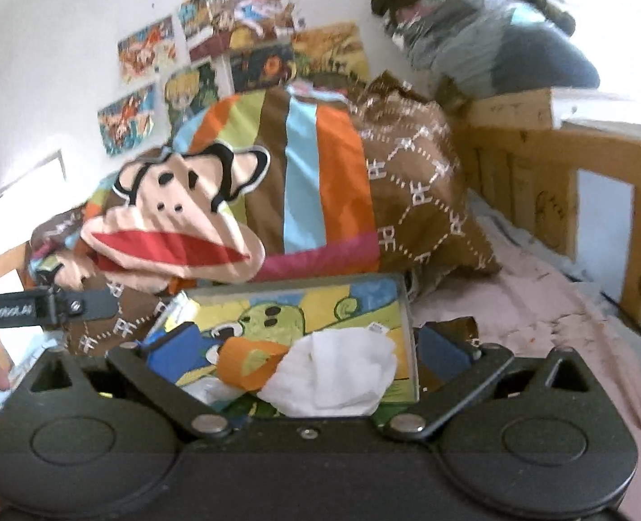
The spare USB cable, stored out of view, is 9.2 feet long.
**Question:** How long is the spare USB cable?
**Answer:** The spare USB cable is 9.2 feet long.

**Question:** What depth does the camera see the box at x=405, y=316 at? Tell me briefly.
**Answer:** Along the camera's viewing axis, the box at x=405, y=316 is 40.1 cm out.

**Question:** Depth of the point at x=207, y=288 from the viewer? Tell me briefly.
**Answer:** The point at x=207, y=288 lies at roughly 53.3 cm from the camera.

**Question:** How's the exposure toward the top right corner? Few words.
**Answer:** Very bright, washed out

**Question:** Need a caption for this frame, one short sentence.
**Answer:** A wrist camera view of a cluttered bed with colourful cushions and pictures on the wall.

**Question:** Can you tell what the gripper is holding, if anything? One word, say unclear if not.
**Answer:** Unclear

